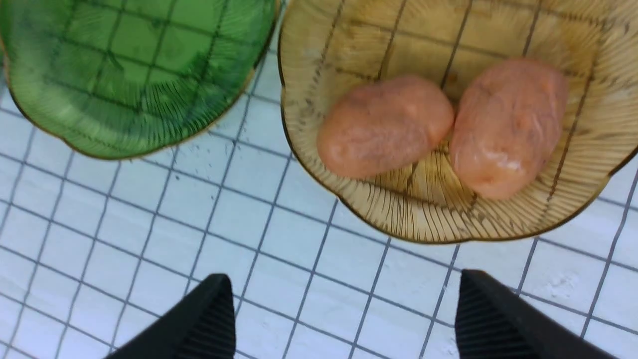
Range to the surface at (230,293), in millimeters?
It's about 115 millimeters away.
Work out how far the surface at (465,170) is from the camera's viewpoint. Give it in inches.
It's about 11.5 inches away.
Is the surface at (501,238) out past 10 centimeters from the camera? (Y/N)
Y.
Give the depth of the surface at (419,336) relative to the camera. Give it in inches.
The camera is 13.3 inches from the surface at (419,336).
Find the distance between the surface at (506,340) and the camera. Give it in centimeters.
It's 8.8 centimeters away.
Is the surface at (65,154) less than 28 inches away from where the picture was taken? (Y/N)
Y.
